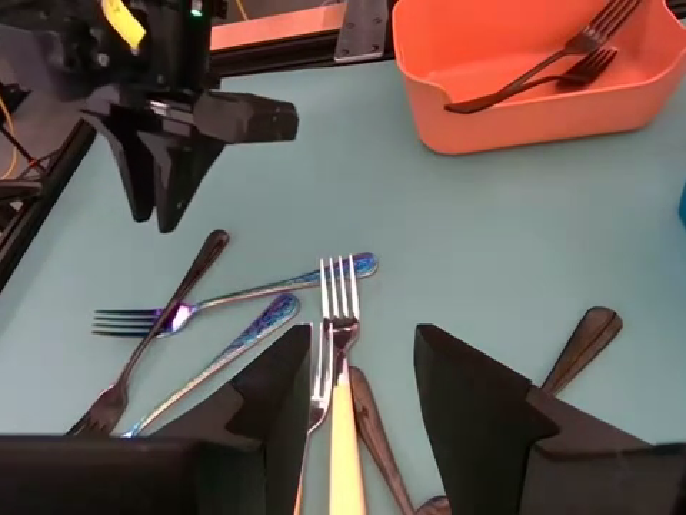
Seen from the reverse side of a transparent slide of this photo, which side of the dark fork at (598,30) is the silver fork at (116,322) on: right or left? right
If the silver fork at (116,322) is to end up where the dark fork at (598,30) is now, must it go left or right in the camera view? right
